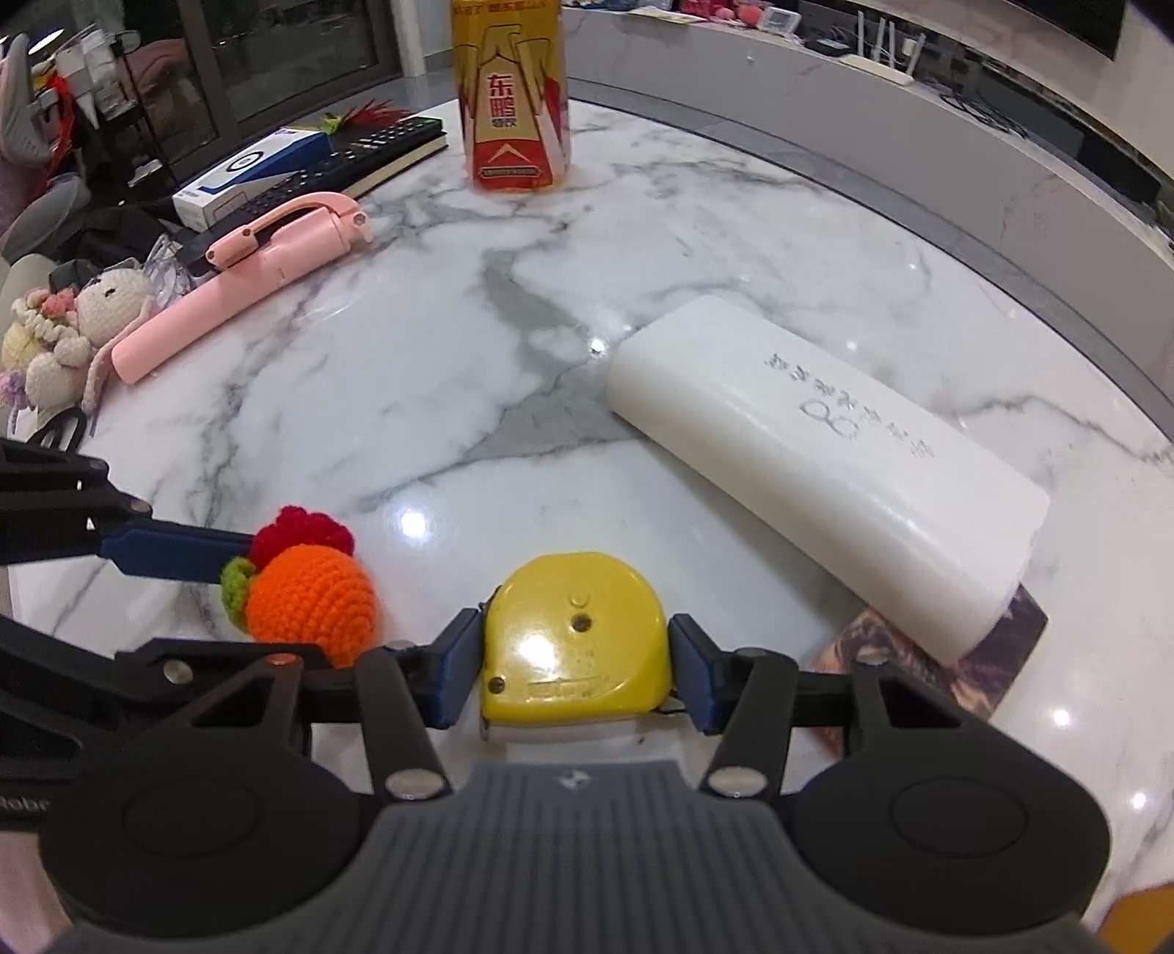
Measured from the camera, the closer of the yellow tape measure and the yellow drink bottle is the yellow tape measure.
To grasp the yellow tape measure, the gripper must open about 1.8in.
Measured point to point, the yellow tape measure at x=579, y=635 and the yellow drink bottle at x=514, y=95 are 12.4in apart.
